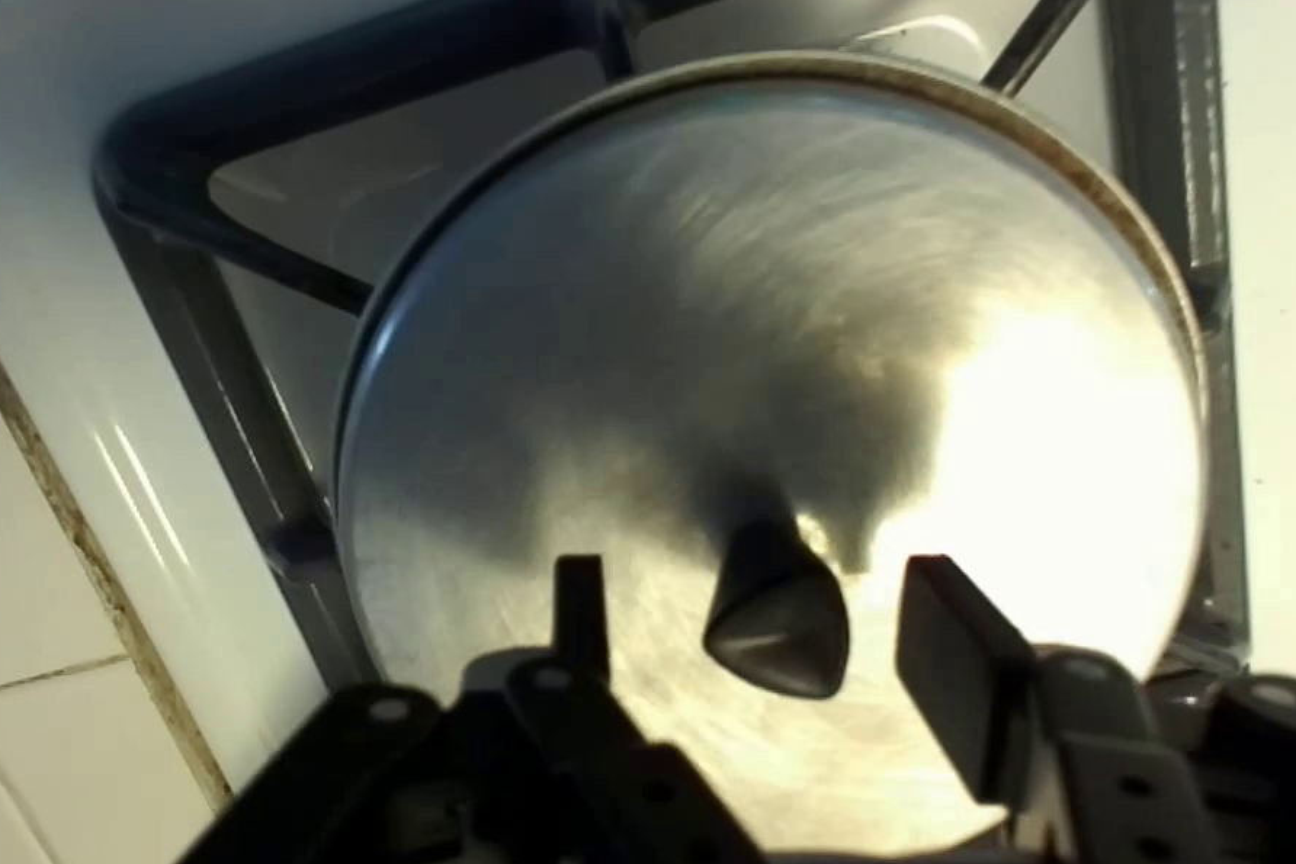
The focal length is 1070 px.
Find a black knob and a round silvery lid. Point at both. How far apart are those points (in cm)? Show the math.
Black knob: at (775, 641), depth ≈ 16.1 cm
Round silvery lid: at (788, 299), depth ≈ 17.1 cm
Difference in the image plane ≈ 5.3 cm
Depth difference = 17.1 − 16.1 = 1.0 cm
Straight-line distance = √(difference in the image plane² + depth difference²) = √(5.3² + 1.0²) = 5.4 cm
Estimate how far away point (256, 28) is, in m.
0.249
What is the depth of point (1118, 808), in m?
0.093
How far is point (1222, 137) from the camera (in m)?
0.251
